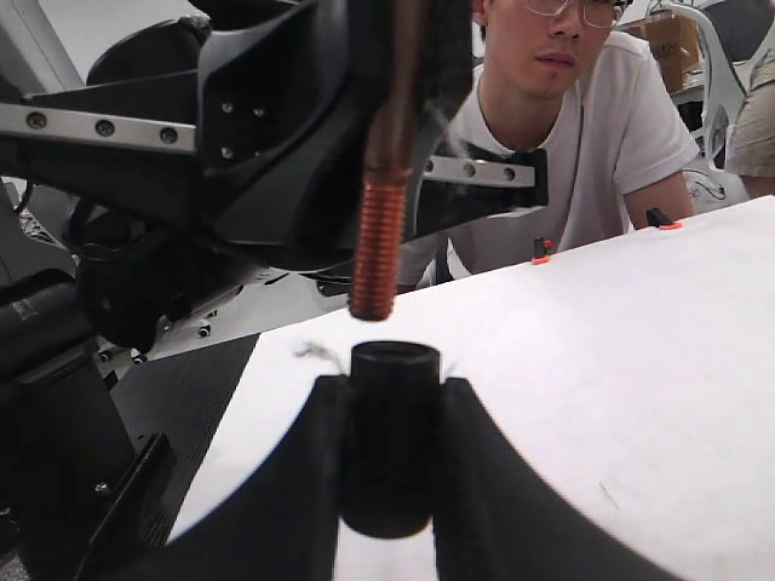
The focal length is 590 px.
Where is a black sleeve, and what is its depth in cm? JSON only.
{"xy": [388, 437], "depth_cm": 10.3}
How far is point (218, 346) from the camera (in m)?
0.660
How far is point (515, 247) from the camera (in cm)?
75.3
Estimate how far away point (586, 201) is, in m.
0.713
